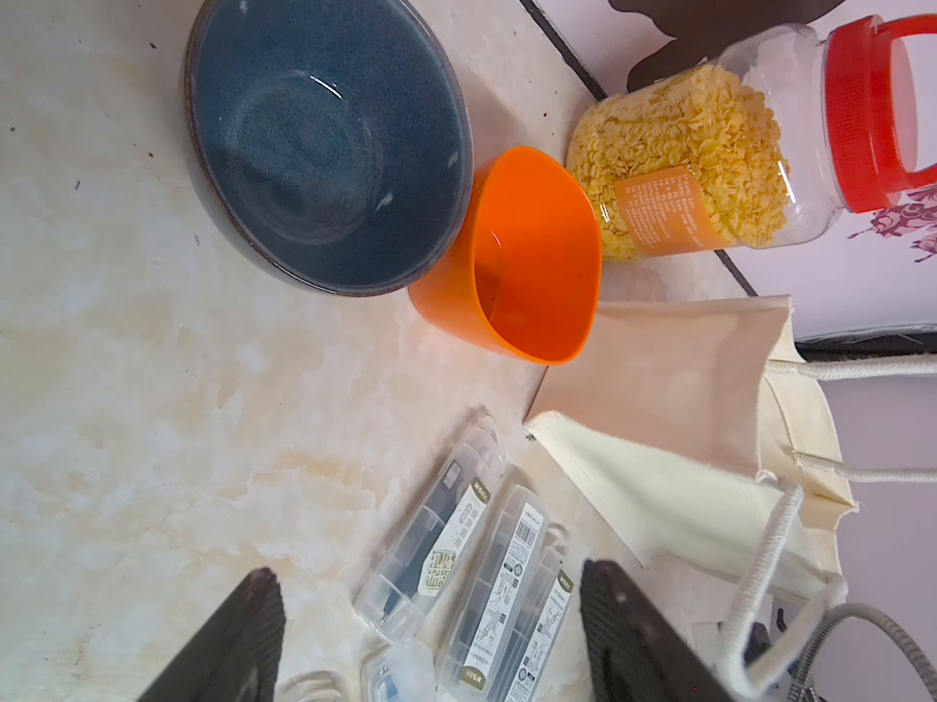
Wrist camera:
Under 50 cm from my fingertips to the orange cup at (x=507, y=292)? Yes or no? Yes
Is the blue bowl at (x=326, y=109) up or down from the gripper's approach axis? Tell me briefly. Go up.
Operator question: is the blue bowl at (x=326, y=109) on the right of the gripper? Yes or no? No
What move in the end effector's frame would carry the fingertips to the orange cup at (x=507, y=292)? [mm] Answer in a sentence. Move the gripper 58 mm right, 56 mm down and 265 mm forward.
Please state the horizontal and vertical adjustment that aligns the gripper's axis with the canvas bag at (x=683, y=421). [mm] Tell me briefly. Move 157 mm right and 100 mm down.
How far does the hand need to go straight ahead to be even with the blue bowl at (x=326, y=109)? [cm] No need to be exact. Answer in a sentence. For the fingertips to be even with the blue bowl at (x=326, y=109), the arm must advance 22 cm.
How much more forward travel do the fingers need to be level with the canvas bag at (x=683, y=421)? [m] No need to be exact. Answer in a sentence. Along the gripper's pointing direction, the canvas bag at (x=683, y=421) lies ahead of the fingertips by 0.18 m.
